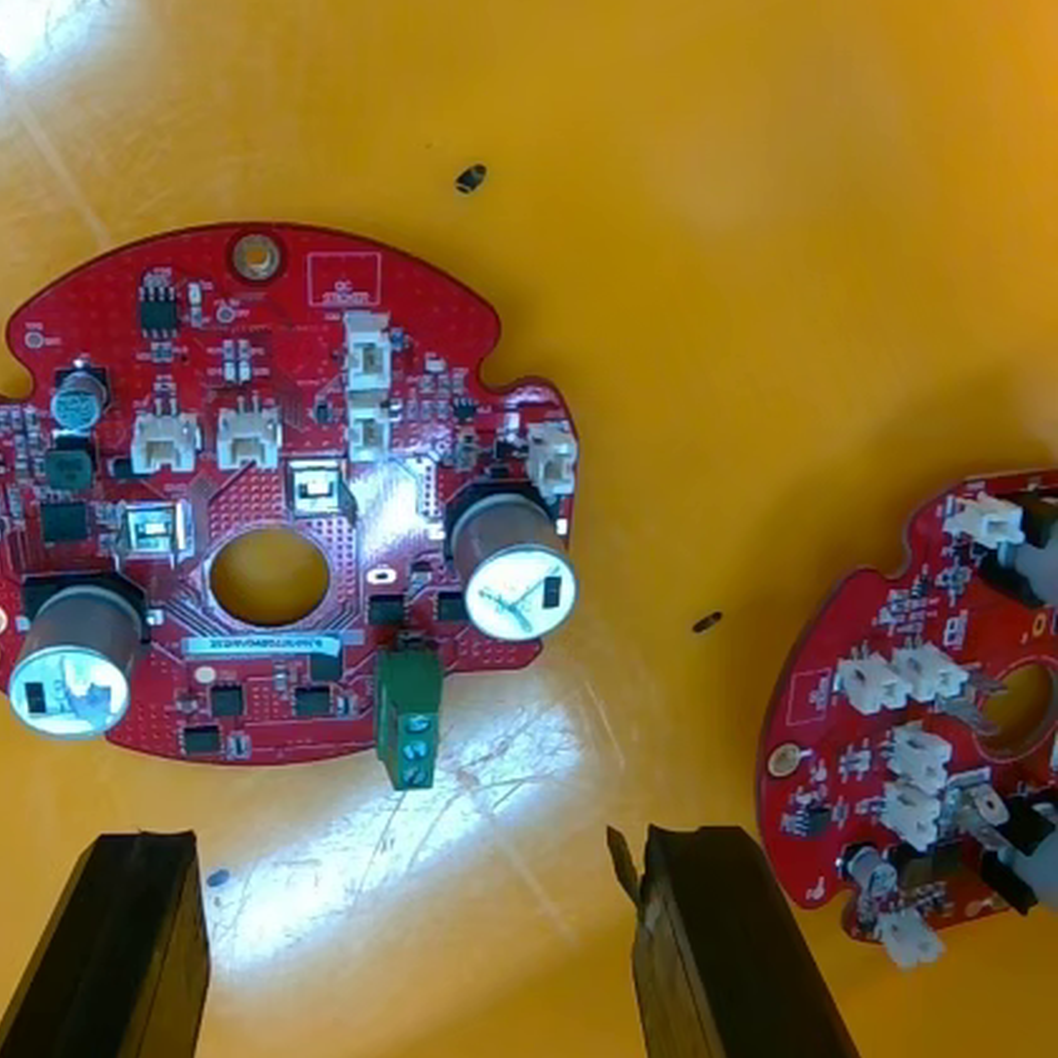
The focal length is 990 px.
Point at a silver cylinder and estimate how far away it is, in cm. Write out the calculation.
Pixel: (76, 661)
Edges: (61, 737), (86, 588)
Size in the image = √((86 − 61)² + (737 − 588)²) = 151 px
Real size ≈ 2.0 cm
Distance = focal length × real size ÷ size in the image = 990 × 2.0 ÷ 151 = 13.1 cm
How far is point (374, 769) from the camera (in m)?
0.169
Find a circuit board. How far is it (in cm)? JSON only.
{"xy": [358, 404], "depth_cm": 13.7}
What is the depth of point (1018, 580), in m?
0.157
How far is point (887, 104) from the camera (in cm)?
15.1
